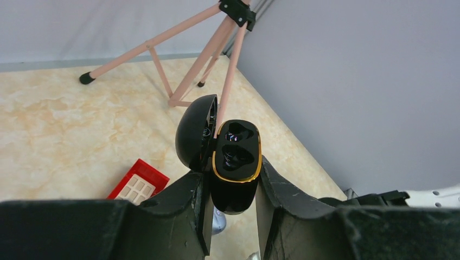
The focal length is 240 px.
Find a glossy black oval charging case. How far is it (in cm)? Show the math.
Location: (232, 150)
Opposite edges: (190, 105), (254, 192)
Apparent span = sqrt((254 - 190)^2 + (192 - 105)^2) = 108 px
Physical span ≈ 5.0 cm
Distance = focal length * physical span / apparent span = 240 * 5.0 / 108 = 11.1 cm
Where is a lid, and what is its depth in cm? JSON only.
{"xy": [195, 132], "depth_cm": 9.8}
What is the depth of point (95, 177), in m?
0.37
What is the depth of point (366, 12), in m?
0.71
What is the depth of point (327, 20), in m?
0.77
